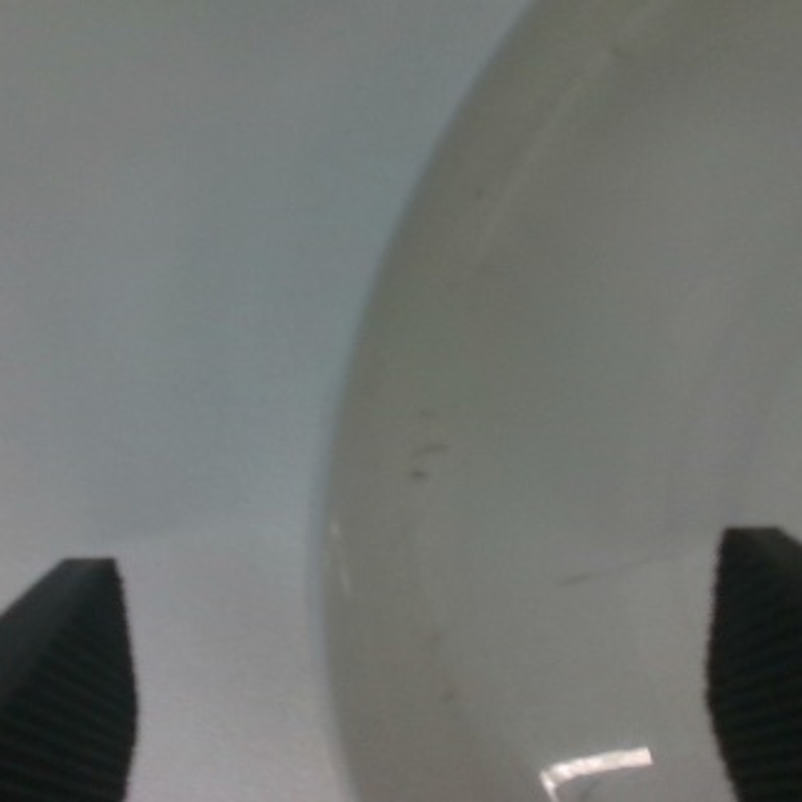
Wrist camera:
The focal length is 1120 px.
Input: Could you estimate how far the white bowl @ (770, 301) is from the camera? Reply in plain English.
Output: The white bowl is at a depth of 12.3cm.
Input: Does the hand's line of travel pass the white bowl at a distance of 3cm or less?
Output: No
